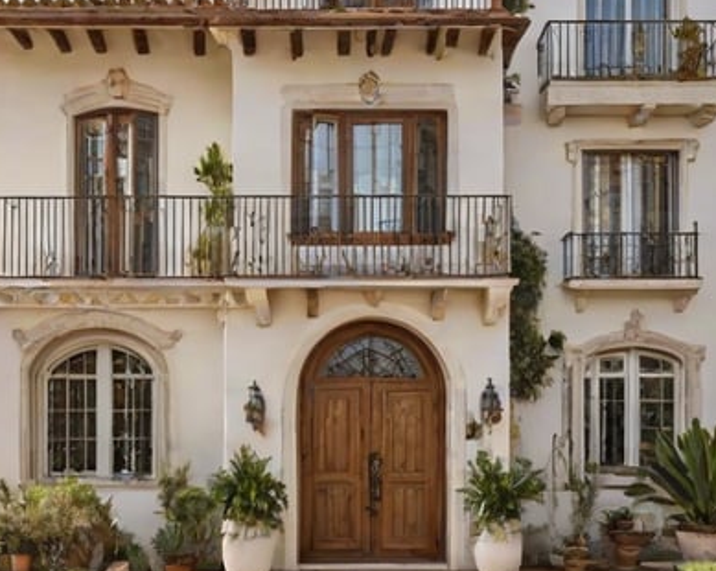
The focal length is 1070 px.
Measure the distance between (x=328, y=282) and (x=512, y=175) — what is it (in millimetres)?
3436

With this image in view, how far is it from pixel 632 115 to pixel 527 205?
1.95 metres

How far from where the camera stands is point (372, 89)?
14102 mm

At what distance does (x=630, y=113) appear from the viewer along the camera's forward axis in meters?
14.9

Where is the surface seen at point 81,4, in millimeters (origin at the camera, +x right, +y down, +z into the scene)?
(-3614, -3674, 13862)

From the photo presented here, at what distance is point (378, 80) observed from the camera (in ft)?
46.4

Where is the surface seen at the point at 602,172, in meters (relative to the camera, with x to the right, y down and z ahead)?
(3.56, -1.64, 15.38)

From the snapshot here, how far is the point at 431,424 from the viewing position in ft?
47.6

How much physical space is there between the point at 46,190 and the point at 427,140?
533cm

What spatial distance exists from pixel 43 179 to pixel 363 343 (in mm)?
5001

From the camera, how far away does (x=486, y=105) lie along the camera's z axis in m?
14.1

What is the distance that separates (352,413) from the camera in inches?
572

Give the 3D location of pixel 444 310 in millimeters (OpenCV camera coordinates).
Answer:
(1135, 323, 13981)

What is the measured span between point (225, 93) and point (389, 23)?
2.79 meters

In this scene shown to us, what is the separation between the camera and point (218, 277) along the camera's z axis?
14.1m

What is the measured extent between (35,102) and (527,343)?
7.63 m

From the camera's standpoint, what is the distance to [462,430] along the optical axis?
14.0 meters

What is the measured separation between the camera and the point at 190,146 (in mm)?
14833
